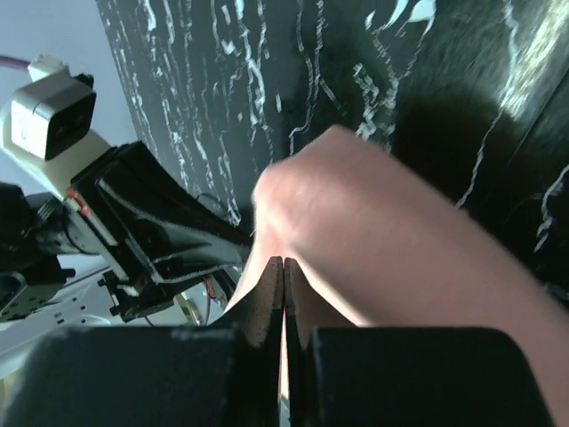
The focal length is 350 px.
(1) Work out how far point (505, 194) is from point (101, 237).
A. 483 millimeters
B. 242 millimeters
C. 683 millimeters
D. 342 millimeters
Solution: B
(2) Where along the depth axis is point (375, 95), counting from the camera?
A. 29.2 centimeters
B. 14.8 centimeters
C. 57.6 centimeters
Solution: B
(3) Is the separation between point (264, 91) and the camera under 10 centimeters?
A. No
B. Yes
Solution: A
